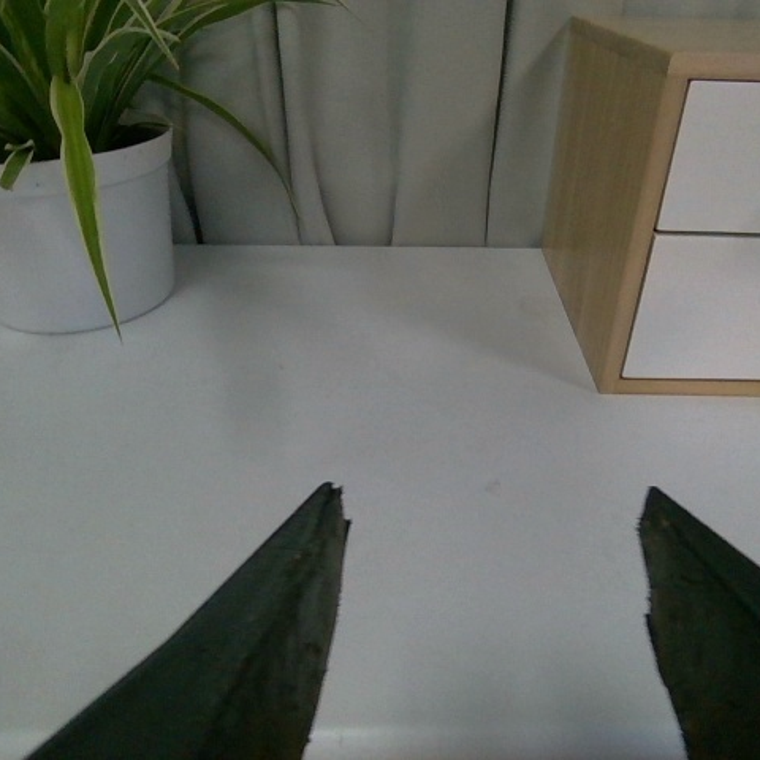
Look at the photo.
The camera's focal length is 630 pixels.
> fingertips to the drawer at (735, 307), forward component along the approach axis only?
28.5 centimeters in the pointing direction.
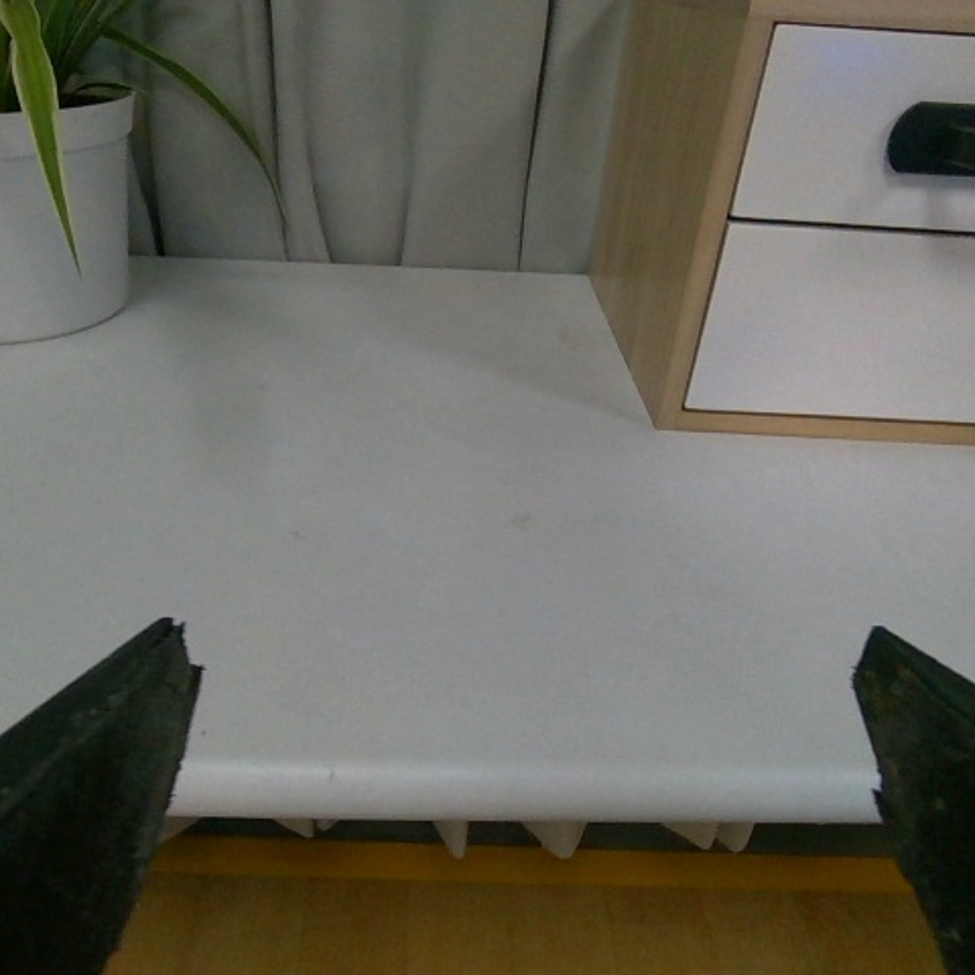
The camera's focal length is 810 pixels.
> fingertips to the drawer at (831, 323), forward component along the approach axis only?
32.0 centimeters in the pointing direction.
